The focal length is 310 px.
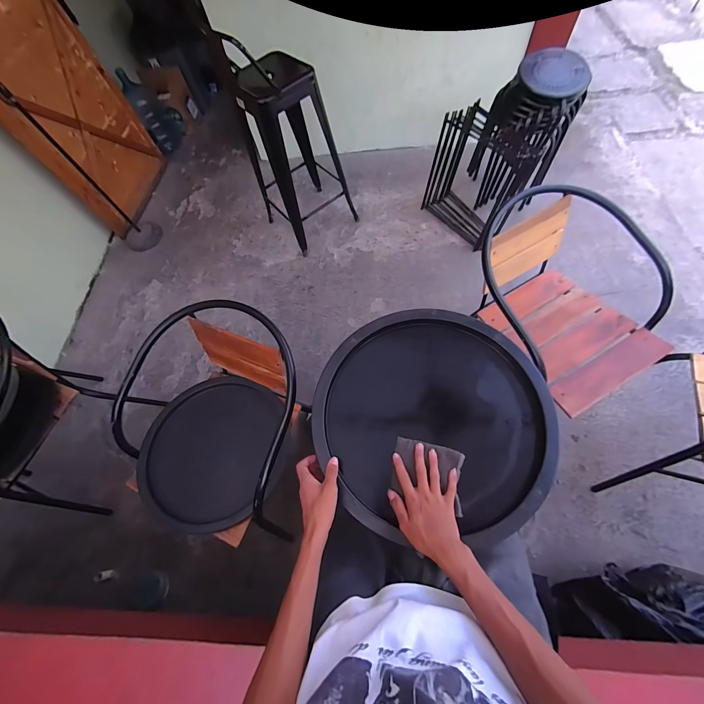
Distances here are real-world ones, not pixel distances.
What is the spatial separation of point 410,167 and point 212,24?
1.264m

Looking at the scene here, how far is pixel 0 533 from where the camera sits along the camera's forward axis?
1261mm

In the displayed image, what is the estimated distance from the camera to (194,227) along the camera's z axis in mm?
1969

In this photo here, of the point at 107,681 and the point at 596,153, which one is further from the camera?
the point at 596,153

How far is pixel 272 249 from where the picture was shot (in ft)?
6.017

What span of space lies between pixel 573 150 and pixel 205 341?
2418 mm

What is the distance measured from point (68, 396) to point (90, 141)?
1.491 meters

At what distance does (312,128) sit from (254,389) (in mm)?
1504

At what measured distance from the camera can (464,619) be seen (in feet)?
1.341

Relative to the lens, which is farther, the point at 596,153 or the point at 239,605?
the point at 596,153

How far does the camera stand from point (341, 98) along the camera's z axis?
1.863 m

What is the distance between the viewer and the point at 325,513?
1.662ft

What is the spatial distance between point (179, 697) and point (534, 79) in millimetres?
2154

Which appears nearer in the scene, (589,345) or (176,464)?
(176,464)

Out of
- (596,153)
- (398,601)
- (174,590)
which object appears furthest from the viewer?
(596,153)

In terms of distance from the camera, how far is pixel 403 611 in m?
0.400

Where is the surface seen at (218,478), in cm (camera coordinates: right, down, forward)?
(-36.8, 35.1, 84.9)

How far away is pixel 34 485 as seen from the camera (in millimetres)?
1371

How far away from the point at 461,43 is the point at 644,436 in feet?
6.816

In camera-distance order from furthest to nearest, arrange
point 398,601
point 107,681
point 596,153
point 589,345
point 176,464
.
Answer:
point 596,153, point 589,345, point 176,464, point 107,681, point 398,601

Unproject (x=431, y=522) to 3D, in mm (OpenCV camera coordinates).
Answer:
(128, 275, 494)

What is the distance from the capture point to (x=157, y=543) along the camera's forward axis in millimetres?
1181

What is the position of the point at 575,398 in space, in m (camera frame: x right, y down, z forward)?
(0.669, 0.139, 0.917)
